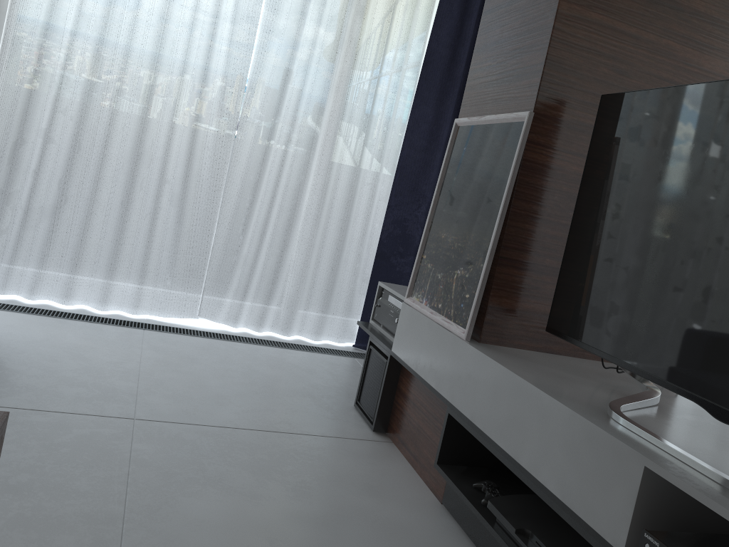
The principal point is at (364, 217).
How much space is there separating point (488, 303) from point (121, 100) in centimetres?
212

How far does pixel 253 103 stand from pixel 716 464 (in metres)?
2.62

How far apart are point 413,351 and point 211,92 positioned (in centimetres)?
179

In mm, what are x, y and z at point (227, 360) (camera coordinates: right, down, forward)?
(-616, 641, 2826)

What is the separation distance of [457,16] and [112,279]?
233cm

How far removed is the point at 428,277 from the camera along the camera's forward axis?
2.21 metres

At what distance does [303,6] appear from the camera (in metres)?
3.22

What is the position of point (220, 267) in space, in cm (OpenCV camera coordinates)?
(-76, 26, 330)

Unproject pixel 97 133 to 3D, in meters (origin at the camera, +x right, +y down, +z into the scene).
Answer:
(-1.30, -0.41, 3.07)

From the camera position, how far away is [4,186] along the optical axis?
292cm

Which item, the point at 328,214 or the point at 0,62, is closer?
the point at 0,62

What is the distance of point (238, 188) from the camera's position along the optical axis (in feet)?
10.9

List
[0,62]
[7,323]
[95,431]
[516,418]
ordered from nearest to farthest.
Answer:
[516,418]
[95,431]
[7,323]
[0,62]

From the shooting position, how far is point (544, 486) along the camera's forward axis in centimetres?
140

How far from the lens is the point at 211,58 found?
3.13 meters

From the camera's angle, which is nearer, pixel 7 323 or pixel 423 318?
pixel 423 318

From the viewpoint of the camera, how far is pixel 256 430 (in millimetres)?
2136

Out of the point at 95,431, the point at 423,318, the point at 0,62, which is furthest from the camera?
the point at 0,62

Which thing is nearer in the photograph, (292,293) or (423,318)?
(423,318)

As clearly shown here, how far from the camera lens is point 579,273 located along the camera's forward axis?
68.8 inches

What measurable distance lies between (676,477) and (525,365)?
63 cm

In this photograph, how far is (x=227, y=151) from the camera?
3.24 meters

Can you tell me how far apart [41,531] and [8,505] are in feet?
0.43
